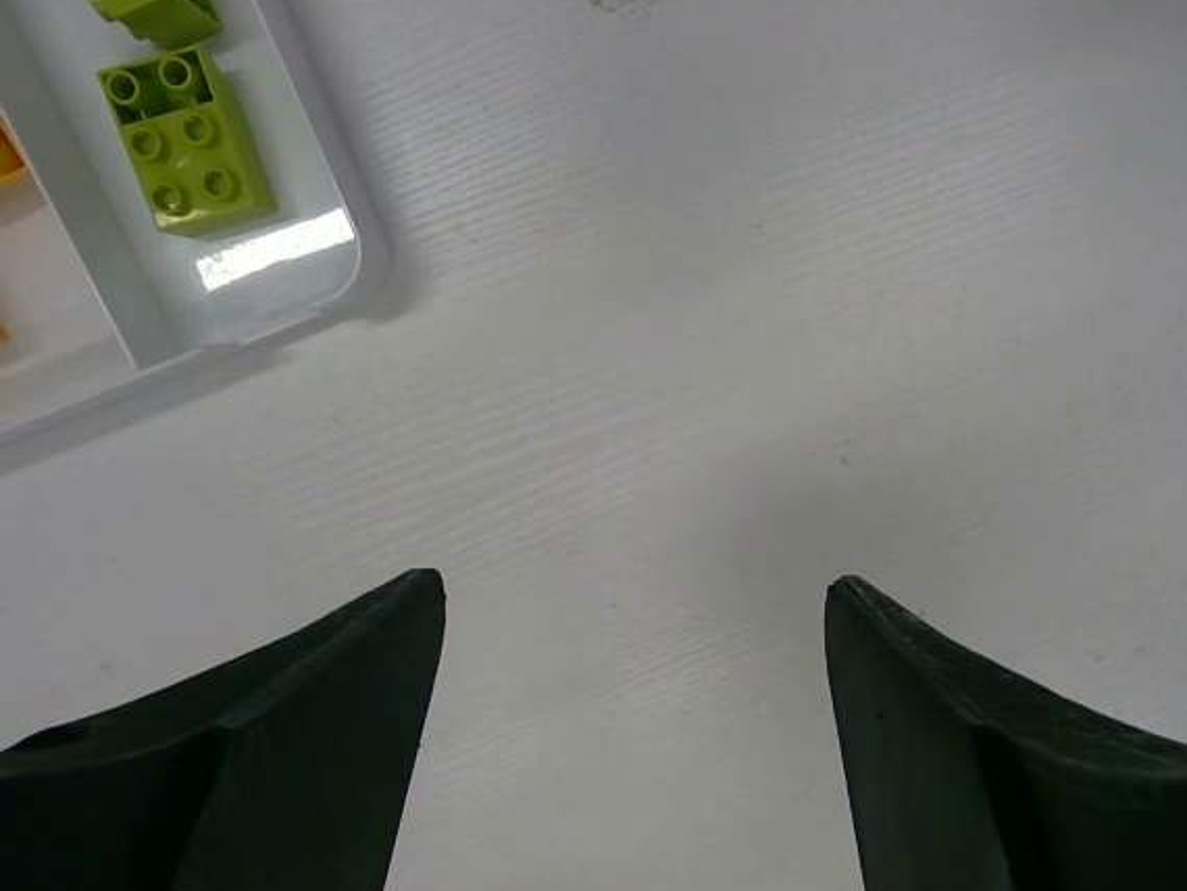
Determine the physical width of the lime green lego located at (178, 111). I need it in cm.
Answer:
3.5cm
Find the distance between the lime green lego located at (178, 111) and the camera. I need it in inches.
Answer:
9.4in
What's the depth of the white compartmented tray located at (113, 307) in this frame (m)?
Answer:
0.242m
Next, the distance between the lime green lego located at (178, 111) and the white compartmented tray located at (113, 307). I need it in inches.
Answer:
2.4in
